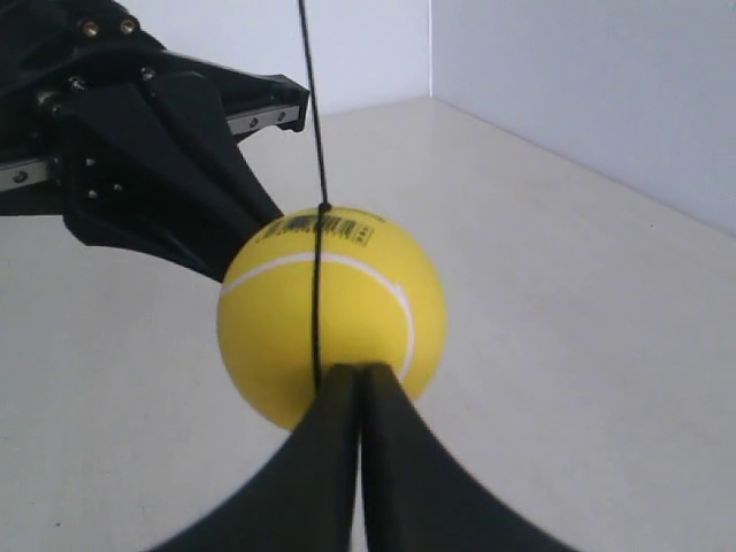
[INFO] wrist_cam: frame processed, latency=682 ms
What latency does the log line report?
682 ms
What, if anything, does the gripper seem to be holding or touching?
It seems to be touching a yellow ball.
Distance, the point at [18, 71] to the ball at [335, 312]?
Approx. 127 mm
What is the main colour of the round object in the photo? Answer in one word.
Yellow
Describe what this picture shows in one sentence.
A yellow ball with a curved white line and a dark cord across it is seen next to black mechanical parts, above a plain pale surface.
